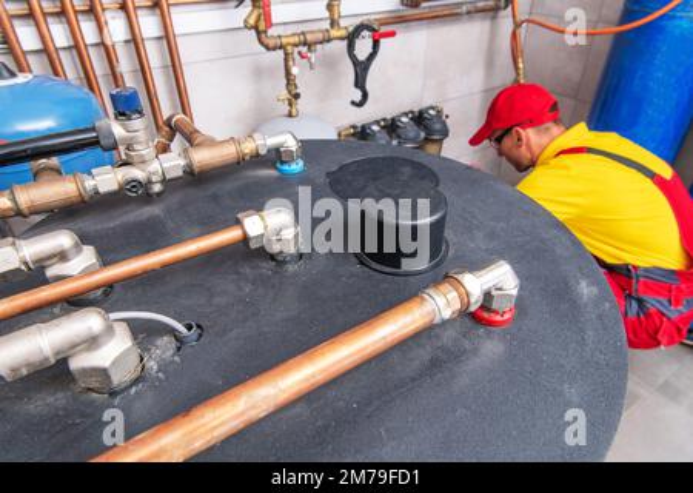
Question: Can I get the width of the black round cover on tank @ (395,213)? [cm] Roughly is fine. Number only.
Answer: 14

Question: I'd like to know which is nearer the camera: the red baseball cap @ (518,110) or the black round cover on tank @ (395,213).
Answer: black round cover on tank

